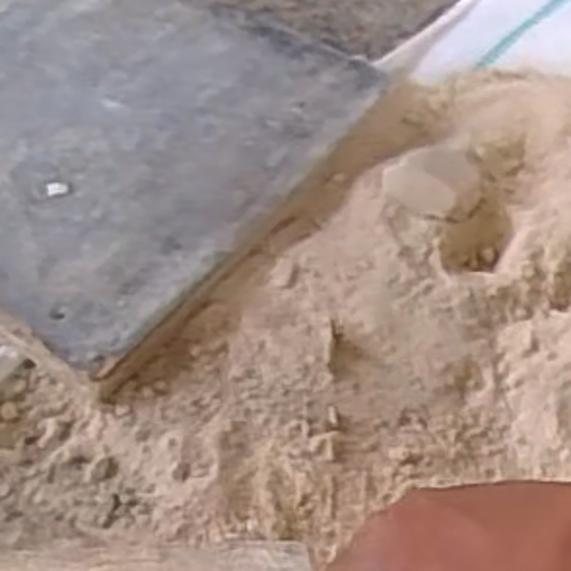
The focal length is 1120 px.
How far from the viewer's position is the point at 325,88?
601 millimetres

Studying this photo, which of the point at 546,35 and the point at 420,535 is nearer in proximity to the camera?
the point at 420,535

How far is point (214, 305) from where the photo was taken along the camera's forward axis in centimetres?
52.9

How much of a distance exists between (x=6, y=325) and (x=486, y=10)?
351 millimetres

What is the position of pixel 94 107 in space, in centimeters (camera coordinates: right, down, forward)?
(-10.1, -9.4, 60.1)

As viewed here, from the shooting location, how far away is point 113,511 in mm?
472

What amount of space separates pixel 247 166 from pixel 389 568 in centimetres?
27.5

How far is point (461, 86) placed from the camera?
63.9cm

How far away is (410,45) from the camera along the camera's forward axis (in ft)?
2.169

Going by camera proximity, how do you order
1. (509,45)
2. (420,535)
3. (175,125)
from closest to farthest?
(420,535), (175,125), (509,45)

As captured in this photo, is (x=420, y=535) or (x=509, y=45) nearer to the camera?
(x=420, y=535)

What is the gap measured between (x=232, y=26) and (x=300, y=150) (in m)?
0.104

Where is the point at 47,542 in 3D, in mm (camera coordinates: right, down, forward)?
(-94, 102, 440)

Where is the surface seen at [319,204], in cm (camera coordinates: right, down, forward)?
(1.7, -4.1, 57.1)

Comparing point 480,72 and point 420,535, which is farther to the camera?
point 480,72

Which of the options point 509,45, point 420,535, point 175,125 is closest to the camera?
point 420,535

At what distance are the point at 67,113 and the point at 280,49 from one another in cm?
12.1

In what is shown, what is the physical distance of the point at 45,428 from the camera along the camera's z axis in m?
0.505

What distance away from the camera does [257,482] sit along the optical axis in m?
0.472

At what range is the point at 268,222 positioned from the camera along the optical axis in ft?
1.809

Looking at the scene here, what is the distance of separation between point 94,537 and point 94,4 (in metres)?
0.326

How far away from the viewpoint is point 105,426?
0.498m

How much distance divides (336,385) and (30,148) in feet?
0.679
